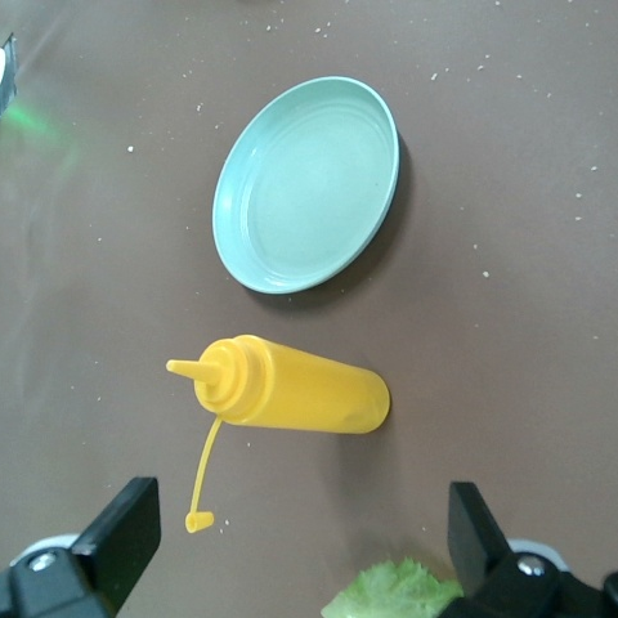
[request] If the image is covered over from the top downward, is the lettuce leaf @ (388, 591) hidden before the yellow squeeze bottle @ (254, 383)?
[reply] No
[request] Sorting the yellow squeeze bottle @ (254, 383) and the lettuce leaf @ (388, 591) by pixel x in descending order, which comes first, the yellow squeeze bottle @ (254, 383) or the lettuce leaf @ (388, 591)?
[reply] The lettuce leaf
